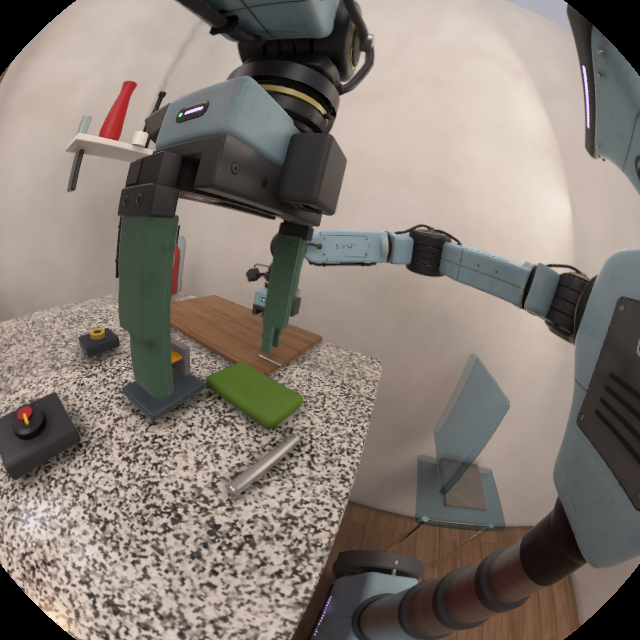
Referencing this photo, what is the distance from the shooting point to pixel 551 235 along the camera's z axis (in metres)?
0.524

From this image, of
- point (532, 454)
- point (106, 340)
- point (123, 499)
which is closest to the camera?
point (123, 499)

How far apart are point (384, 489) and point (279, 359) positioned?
0.944 metres

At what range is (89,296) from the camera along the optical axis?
105.8cm

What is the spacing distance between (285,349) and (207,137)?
53.8 centimetres

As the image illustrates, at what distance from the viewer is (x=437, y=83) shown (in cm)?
50.8

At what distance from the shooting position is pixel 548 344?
0.601m

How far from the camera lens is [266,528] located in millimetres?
186

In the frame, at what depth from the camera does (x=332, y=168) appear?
9.7 cm

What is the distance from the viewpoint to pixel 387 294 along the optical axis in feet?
2.520

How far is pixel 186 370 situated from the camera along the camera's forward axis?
0.334 m

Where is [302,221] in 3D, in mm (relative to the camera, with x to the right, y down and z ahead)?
(-11, -63, 145)

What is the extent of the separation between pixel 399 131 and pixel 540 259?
647 mm

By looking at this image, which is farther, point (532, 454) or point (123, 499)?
point (532, 454)

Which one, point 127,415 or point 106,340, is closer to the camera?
point 127,415

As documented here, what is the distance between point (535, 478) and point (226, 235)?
188.5 cm

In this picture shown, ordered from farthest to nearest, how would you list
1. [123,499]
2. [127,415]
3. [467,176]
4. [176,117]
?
[467,176] > [127,415] > [123,499] > [176,117]

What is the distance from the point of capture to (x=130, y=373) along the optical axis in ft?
1.152

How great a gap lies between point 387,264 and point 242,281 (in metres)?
0.561

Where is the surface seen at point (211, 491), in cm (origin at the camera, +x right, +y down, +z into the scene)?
(-12.5, 19.8, 21.1)

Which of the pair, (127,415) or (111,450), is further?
(127,415)

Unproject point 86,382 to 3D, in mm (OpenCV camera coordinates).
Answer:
(-414, 111, 277)

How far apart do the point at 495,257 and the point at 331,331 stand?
60.5 centimetres
